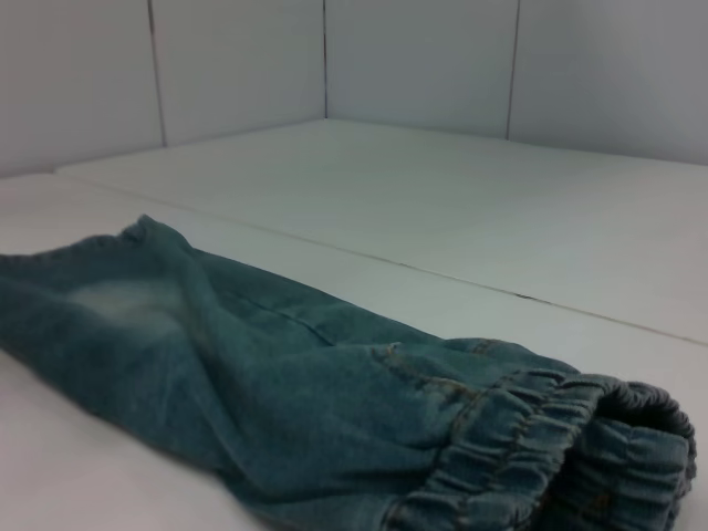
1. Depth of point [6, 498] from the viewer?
Roughly 29.5 cm
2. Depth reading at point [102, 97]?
Roughly 92.7 cm
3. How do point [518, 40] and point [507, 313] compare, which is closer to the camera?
Point [507, 313]
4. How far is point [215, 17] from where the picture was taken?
Roughly 102.7 cm
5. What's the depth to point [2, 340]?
Roughly 42.9 cm
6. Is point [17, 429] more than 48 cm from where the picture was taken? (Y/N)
N
